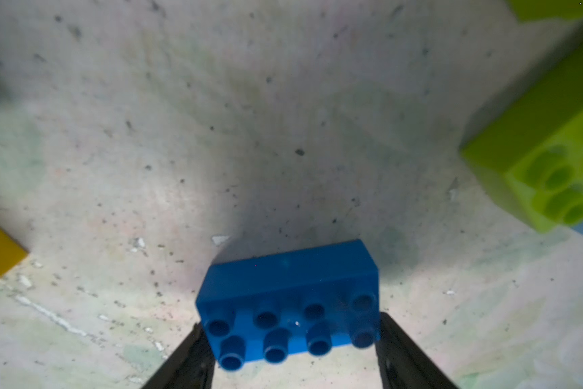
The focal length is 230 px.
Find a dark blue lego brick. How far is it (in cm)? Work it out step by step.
Pixel: (294, 302)
Endpoints: (202, 321), (378, 291)
Span in the image = sqrt((378 - 202)**2 + (321 - 291)**2) = 179 px
Actual span ~ 6.2 cm
Depth = focal length * actual span / span in the image = 230 * 6.2 / 179 = 8.0 cm
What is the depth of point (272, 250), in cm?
9.4
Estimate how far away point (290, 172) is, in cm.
8.0
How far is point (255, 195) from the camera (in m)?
0.083
